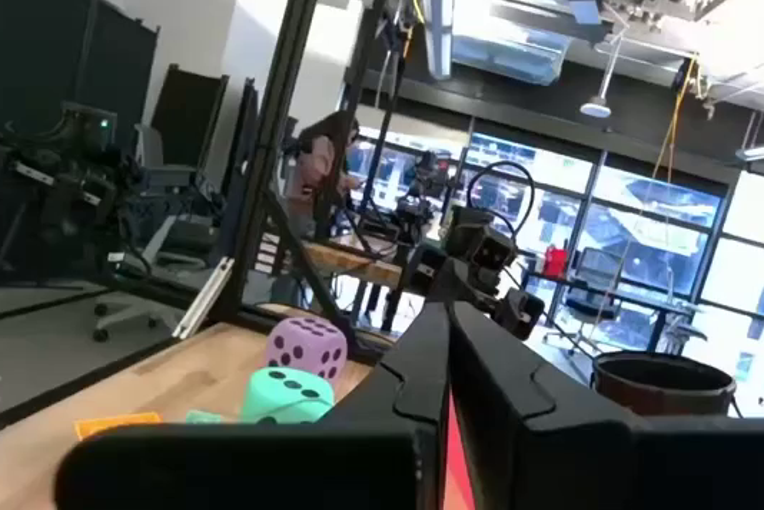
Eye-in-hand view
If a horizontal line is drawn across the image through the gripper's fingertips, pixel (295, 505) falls below it.
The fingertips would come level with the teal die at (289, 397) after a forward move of 25cm.
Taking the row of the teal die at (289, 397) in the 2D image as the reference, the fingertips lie above it.
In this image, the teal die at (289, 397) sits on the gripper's left.
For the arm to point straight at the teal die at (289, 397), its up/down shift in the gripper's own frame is 21cm down.
